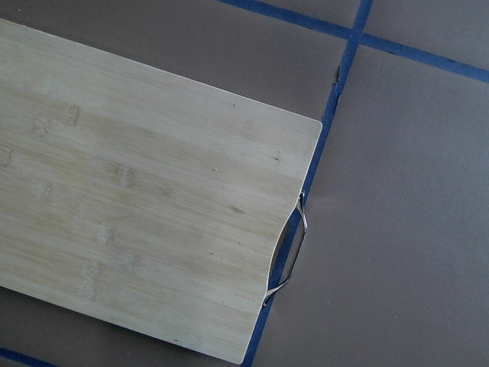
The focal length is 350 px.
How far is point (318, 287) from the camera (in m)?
0.341
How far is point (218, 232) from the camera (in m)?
0.329
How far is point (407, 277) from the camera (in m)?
0.338
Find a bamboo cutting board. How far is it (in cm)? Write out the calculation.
Location: (151, 181)
Endpoints: (82, 312), (161, 70)
Span in pixels = √((161 - 82)² + (312 - 70)²) = 255 px
Actual span ≈ 24.1 cm
Depth = focal length × actual span / span in pixels = 350 × 24.1 / 255 = 33.1 cm
